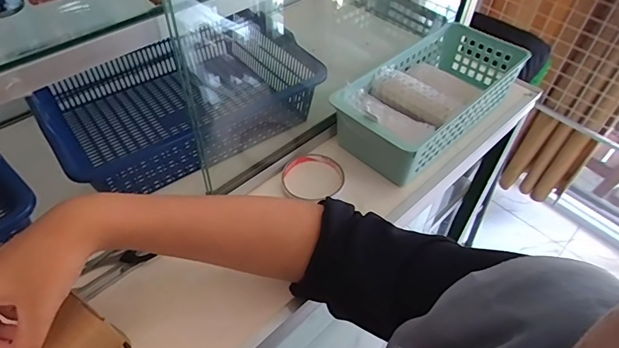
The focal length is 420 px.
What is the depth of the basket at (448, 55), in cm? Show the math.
Edge pixels: (353, 155), (489, 35)
True size ≈ 26.7 cm
Size in pixels = √((489 - 353)² + (155 - 35)²) = 181 px
Depth = focal length × true size / size in pixels = 420 × 26.7 / 181 = 62.0 cm
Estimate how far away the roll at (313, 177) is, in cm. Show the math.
Edge pixels: (281, 177), (344, 177)
True size ≈ 8.3 cm
Size in pixels = 344 - 281 = 63 px
Depth = focal length × true size / size in pixels = 420 × 8.3 / 63 = 55.3 cm
